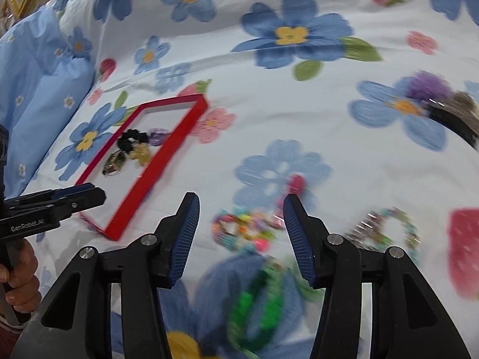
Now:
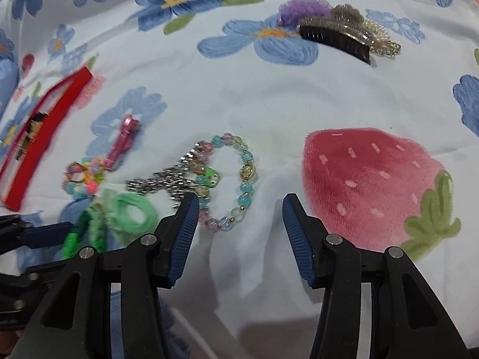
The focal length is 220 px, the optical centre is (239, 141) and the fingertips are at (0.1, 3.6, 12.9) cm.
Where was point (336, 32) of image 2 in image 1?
[458, 119]
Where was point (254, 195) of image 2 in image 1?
[422, 261]
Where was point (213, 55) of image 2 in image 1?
[367, 124]
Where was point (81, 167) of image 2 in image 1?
[236, 218]
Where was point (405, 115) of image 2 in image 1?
out of view
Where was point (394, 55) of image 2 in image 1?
out of view
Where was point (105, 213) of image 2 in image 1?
[285, 274]
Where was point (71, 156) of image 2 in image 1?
[209, 199]
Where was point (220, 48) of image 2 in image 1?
[373, 118]
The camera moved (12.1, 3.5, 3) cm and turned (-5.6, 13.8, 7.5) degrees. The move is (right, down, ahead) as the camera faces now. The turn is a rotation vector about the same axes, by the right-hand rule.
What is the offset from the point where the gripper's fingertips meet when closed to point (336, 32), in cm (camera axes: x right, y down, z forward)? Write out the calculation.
Match in image 1: (458, 119)
Lens distortion: significant, but it mostly cancels in the depth
With the camera's turn undone = (458, 119) rotated by (5.6, -13.8, -7.5) degrees = (369, 82)
Shift in y = 82 - 32 = 50 px
Pixels from centre = 82 - 141 = -59 px
Depth = (focal length × move down - pixels from centre × move ahead) / shift = (220 × 3.5 - (-59) × 3) / 50 = (770 - (-177)) / 50 = 947 / 50 = 18.9 cm
Right of the camera ≈ 10.0 cm
Down from the camera ≈ -11.2 cm
Offset = (right, down, depth) - fingertips = (10.0, -11.2, 18.9) - (0.1, 3.6, 12.9) = (9.9, -14.8, 6.0) cm
Between the fingers? no
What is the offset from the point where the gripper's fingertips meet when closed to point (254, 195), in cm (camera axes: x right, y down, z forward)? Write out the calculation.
Match in image 1: (422, 261)
Lens distortion: too large to triangulate
Depth by eye ≈ 13.2 cm
Right of the camera = (x - centre x) × depth / focal length = (254 - 239) × 13.2 / 220 = 0.9 cm
Down from the camera = (y - centre y) × depth / focal length = (195 - 141) × 13.2 / 220 = 3.2 cm
Offset = (right, down, depth) - fingertips = (0.9, 3.2, 13.2) - (0.1, 3.6, 12.9) = (0.8, -0.4, 0.3) cm
Between the fingers? yes
